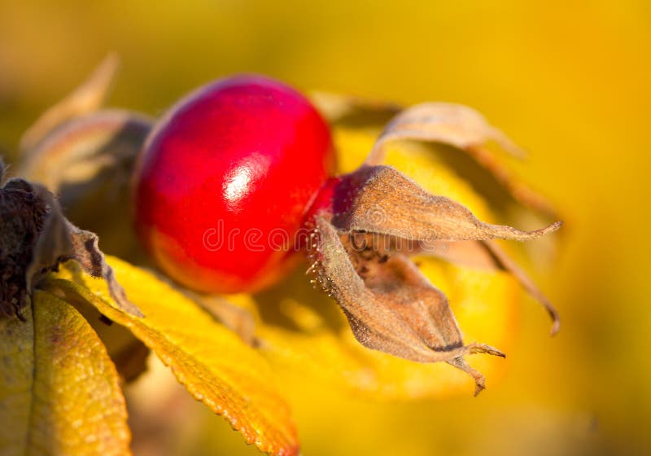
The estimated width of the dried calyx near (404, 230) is twenty-five millimetres.
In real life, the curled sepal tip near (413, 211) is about twenty-one millimetres long.
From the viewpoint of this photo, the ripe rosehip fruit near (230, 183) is one hundred six millimetres away.
